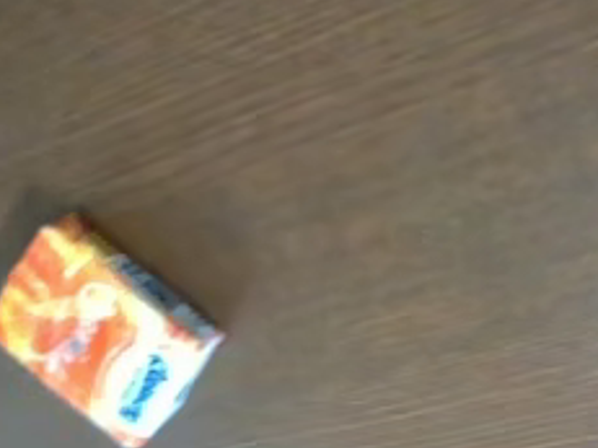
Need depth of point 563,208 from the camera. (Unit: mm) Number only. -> 268
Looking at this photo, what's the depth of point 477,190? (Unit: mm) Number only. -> 274
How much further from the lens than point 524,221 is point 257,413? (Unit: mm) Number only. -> 45
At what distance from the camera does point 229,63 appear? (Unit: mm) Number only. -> 286
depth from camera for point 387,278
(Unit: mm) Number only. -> 290
